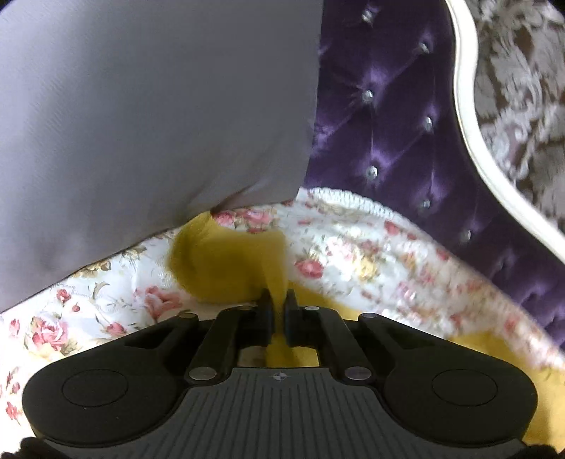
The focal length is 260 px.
[request] I'd like the distance from the camera to the grey pillow at 141,124.
[reply] roughly 10.4 cm
[request] Tell me how much more distant the spot at 318,26 is than the spot at 121,279.
[reply] roughly 4.8 cm
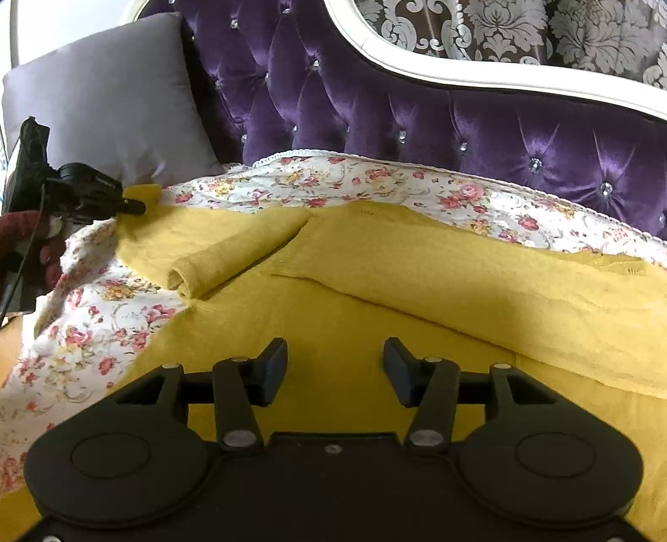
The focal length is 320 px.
[request] I'd like the distance from the camera to the spot at 253,8.
[reply] roughly 39.5 cm
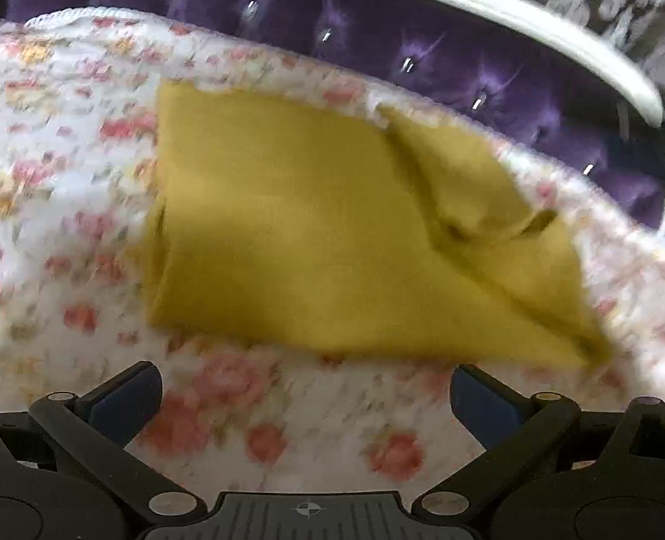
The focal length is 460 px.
[request] I'd like the distance from the camera to the folded mustard-yellow garment at 313,227.
[reply] roughly 25.2 cm
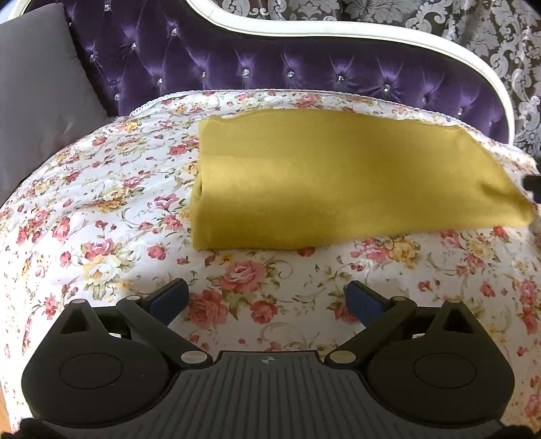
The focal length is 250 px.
[request] I'd like the distance from the camera to the mustard garment at 338,179.
[reply] roughly 21.8 cm
